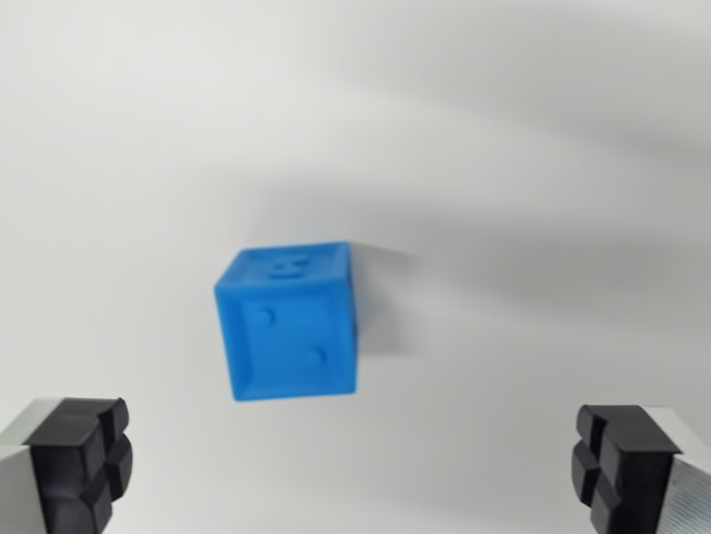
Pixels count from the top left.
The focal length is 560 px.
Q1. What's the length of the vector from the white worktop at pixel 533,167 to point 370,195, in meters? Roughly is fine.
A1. Close to 0.08 meters.

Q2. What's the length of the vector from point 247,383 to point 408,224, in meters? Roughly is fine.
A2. Close to 0.10 meters.

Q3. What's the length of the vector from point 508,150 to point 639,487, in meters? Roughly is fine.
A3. Close to 0.19 meters.

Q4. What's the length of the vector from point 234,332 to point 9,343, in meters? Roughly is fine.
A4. Close to 0.14 meters.

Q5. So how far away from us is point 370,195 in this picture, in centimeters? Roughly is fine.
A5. 27 centimeters.

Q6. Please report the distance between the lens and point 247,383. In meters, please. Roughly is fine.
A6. I'd say 0.24 meters.

